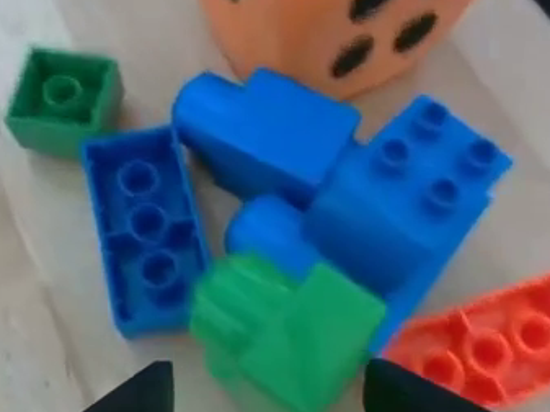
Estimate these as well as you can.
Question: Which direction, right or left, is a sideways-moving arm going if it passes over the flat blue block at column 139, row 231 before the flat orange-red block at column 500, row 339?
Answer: right

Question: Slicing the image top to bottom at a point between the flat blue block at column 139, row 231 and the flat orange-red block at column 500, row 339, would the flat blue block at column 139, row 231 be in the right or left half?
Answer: left

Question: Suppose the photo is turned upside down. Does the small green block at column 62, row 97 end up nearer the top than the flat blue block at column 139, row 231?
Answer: no

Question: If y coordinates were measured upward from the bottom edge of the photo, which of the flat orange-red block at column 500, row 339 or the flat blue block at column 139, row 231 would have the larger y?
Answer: the flat blue block

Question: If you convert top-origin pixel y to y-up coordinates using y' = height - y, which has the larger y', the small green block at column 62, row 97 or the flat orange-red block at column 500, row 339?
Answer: the small green block

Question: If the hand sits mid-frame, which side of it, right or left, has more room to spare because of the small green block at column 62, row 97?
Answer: right

